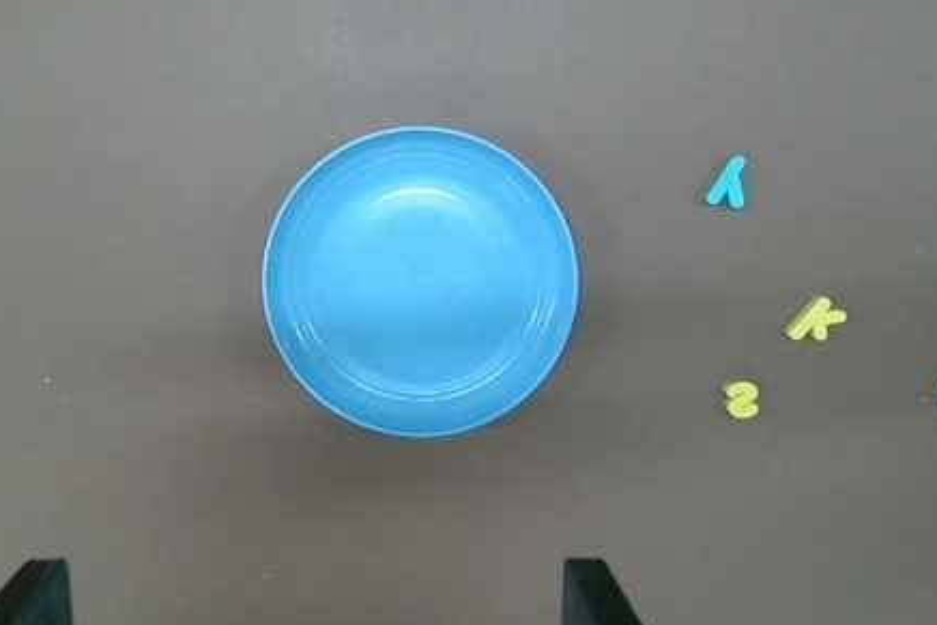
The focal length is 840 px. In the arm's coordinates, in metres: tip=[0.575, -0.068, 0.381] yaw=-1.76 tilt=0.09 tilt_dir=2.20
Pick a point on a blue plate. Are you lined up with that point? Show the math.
Blue plate: pixel (420, 284)
Spot straight below the gripper: (393, 267)
Gap right in the image ~ 0.018 m
Gap up in the image ~ -0.012 m
Image right, in the arm's axes = (cos(yaw), sin(yaw)) = (cos(-1.76), sin(-1.76)) = (-0.188, -0.982)
Image up, in the arm's axes = (-sin(yaw), cos(yaw)) = (0.982, -0.188)
Move = gap right * image right + gap up * image up = 0.018 * (-0.188, -0.982) + (-0.012) * (0.982, -0.188) = (-0.015, -0.015) m
Goal = tip + move = (0.575, -0.068) + (-0.015, -0.015) = (0.560, -0.083) m
Distance to move = sqrt((-0.015)**2 + (-0.015)**2) = 0.021 m
Lined up (within 0.02 m)? 0.021 >= 0.02, so no
